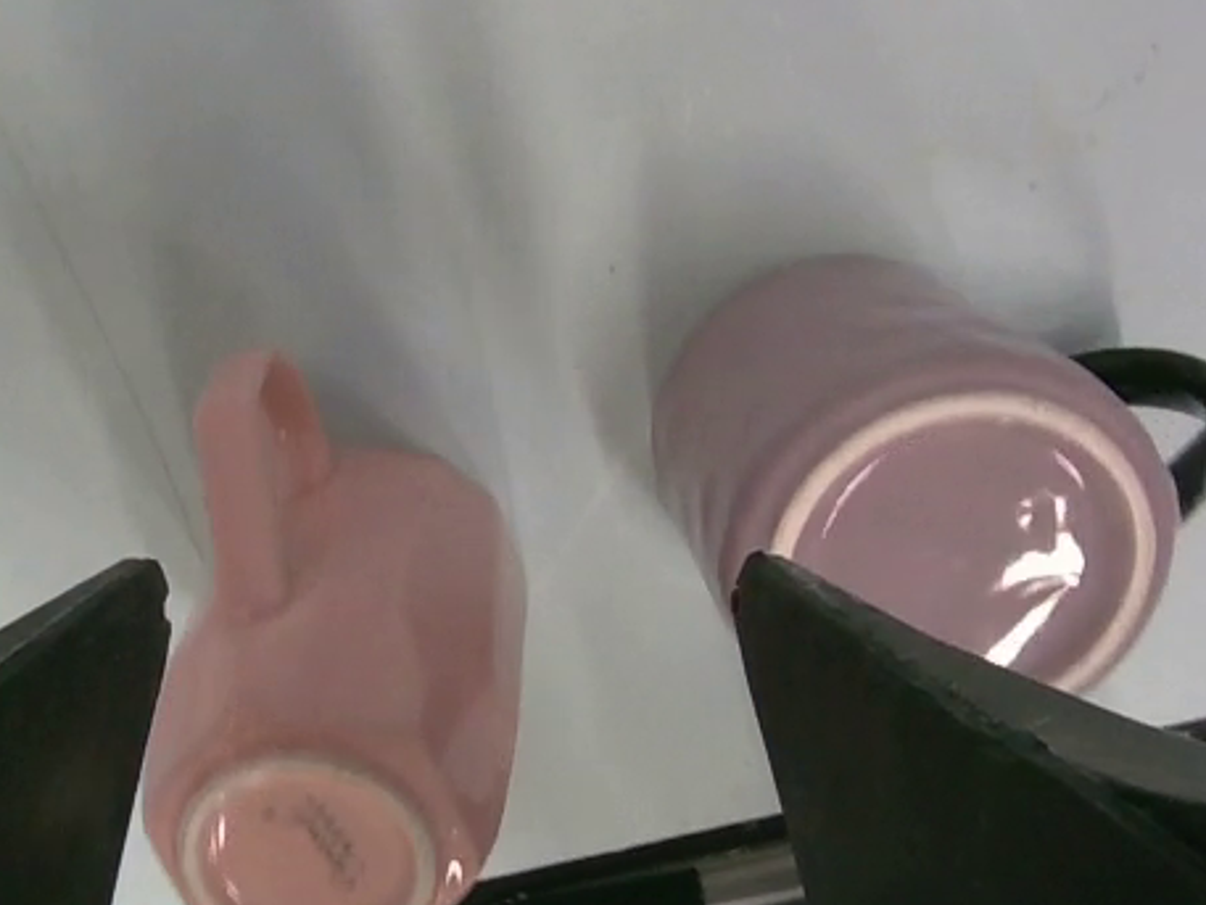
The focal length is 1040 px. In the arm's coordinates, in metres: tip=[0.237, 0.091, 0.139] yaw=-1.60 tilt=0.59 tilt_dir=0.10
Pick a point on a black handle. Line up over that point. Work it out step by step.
Black handle: pixel (1146, 375)
Spot straight below the gripper: (496, 381)
Gap right in the picture ~ 0.154 m
Gap up in the picture ~ 0.006 m
Picture right, in the arm's axes = (cos(yaw), sin(yaw)) = (cos(-1.60), sin(-1.60)) = (-0.029, -1.000)
Picture up, in the arm's axes = (-sin(yaw), cos(yaw)) = (1.000, -0.029)
Move = gap right * picture right + gap up * picture up = 0.154 * (-0.029, -1.000) + 0.006 * (1.000, -0.029) = (0.002, -0.154) m
New position = tip + move = (0.237, 0.091) + (0.002, -0.154) = (0.239, -0.063) m
Distance to move = sqrt(0.002**2 + (-0.154)**2) = 0.154 m
Lined up already (within 0.02 m)? 0.154 >= 0.02, so no
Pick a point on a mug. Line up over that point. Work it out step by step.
Mug: pixel (853, 426)
Spot straight below the gripper: (496, 381)
Gap right in the picture ~ 0.068 m
Gap up in the picture ~ 0.012 m, after correcting for the viewing angle (in raw pixels, the point is below the landing spot)
Picture right, in the arm's axes = (cos(yaw), sin(yaw)) = (cos(-1.60), sin(-1.60)) = (-0.029, -1.000)
Picture up, in the arm's axes = (-sin(yaw), cos(yaw)) = (1.000, -0.029)
Move = gap right * picture right + gap up * picture up = 0.068 * (-0.029, -1.000) + 0.012 * (1.000, -0.029) = (0.010, -0.068) m
New position = tip + move = (0.237, 0.091) + (0.010, -0.068) = (0.247, 0.023) m
Distance to move = sqrt(0.010**2 + (-0.068)**2) = 0.069 m
Lined up already (within 0.02 m)? 0.069 >= 0.02, so no
